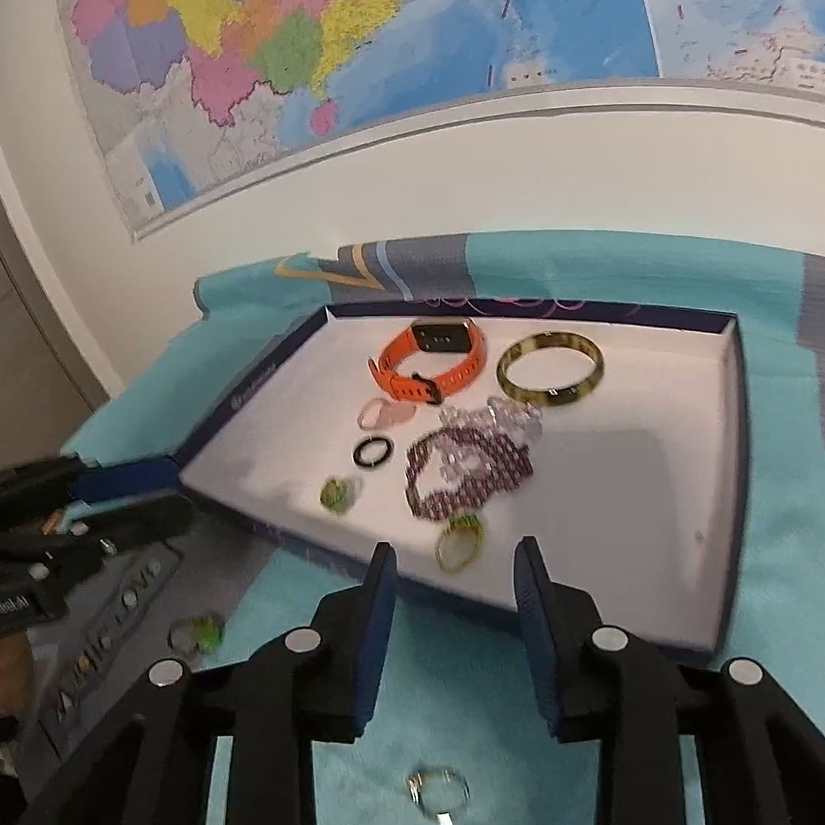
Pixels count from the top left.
Q: Which object has less sideways clearance from the picture's left border, the map or the orange watch?
A: The map.
Q: Turn this picture upside down. Is the orange watch then on the left or right of the map?
A: Left.
